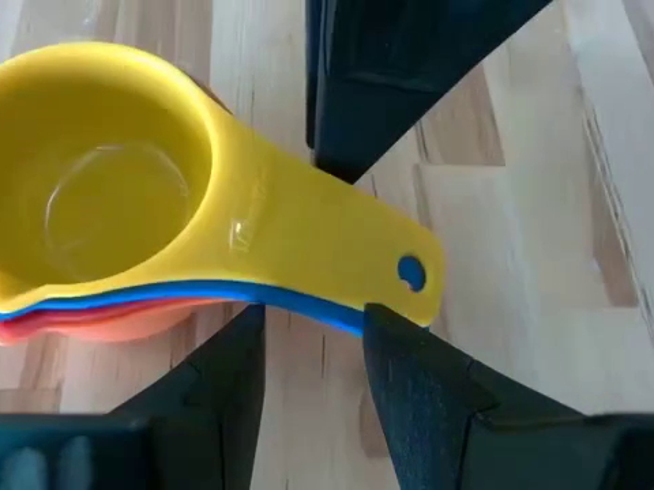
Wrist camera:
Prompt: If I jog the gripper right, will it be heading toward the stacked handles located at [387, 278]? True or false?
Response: true

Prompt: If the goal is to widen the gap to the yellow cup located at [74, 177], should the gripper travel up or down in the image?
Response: down

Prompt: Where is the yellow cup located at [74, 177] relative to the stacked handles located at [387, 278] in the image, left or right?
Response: left

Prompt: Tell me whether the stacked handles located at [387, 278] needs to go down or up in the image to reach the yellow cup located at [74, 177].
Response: up

